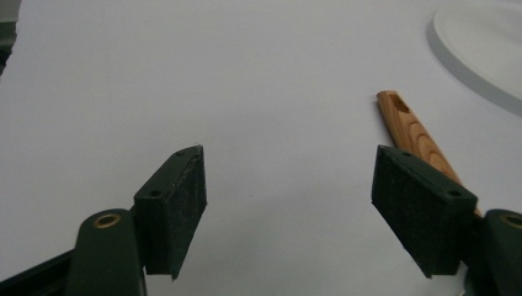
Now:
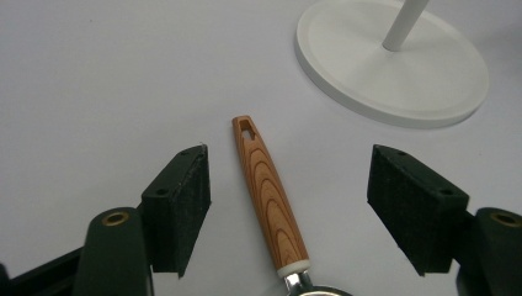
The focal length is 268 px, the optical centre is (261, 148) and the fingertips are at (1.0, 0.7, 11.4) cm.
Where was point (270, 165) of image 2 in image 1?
[432, 139]
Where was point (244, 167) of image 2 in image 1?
[401, 137]
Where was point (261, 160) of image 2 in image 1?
[423, 133]
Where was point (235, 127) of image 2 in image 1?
[383, 100]
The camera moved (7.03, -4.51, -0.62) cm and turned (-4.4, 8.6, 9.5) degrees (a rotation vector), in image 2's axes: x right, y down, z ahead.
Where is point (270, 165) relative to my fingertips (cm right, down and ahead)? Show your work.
Match in image 1: (432, 139)
Lens distortion: small
With the camera's turn undone = (432, 139) rotated by (4.4, -8.6, -9.5) degrees = (376, 97)
Parallax in x = 376 - 270 = 106 px
Pixels from centre = 376 - 261 = 115 px
Depth = (focal length · move right - pixels from centre · move ahead) / parallax = (268 · 7.03 - 115 · (-0.62)) / 106 = (1884.04 - (-71.3)) / 106 = 1955.34 / 106 = 18.4 cm
Right of the camera = (x - centre x) · depth / focal length = (270 - 261) · 18.4 / 268 = 0.6 cm
Down from the camera = (y - centre y) · depth / focal length = (165 - 148) · 18.4 / 268 = 1.2 cm
From the fingertips = (right, down, depth) - fingertips = (0.6, 1.2, 18.4) - (1.0, 0.7, 11.4) = (-0.4, 0.5, 7.0) cm
Between the fingers? no
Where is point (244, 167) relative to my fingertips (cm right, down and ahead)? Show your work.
Match in image 1: (401, 137)
Lens distortion: small
With the camera's turn undone = (401, 137) rotated by (4.4, -8.6, -9.5) degrees = (349, 99)
Parallax in x = 349 - 244 = 105 px
Pixels from centre = 349 - 261 = 88 px
Depth = (focal length · move right - pixels from centre · move ahead) / parallax = (268 · 7.03 - 88 · (-0.62)) / 105 = (1884.04 - (-54.56)) / 105 = 1938.6 / 105 = 18.5 cm
Right of the camera = (x - centre x) · depth / focal length = (244 - 261) · 18.5 / 268 = -1.2 cm
Down from the camera = (y - centre y) · depth / focal length = (167 - 148) · 18.5 / 268 = 1.3 cm
From the fingertips = (right, down, depth) - fingertips = (-1.2, 1.3, 18.5) - (1.0, 0.7, 11.4) = (-2.2, 0.6, 7.1) cm
Between the fingers? no
